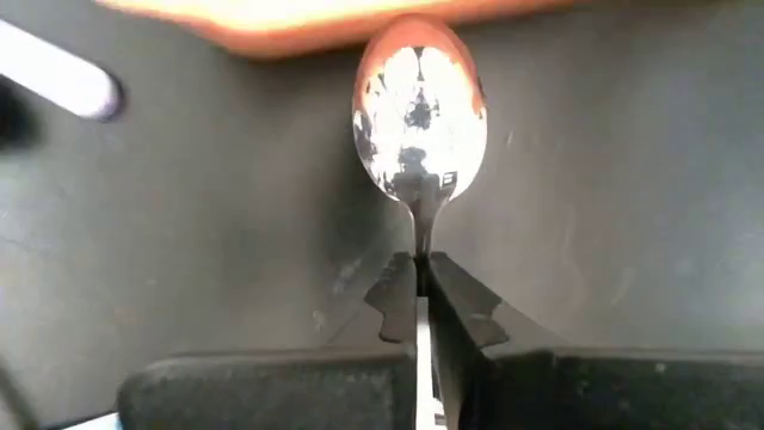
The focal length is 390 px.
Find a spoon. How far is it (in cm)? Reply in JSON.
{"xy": [420, 126], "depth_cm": 9.8}
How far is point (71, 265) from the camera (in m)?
0.151
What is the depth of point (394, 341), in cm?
6.1
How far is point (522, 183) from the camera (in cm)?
16.6
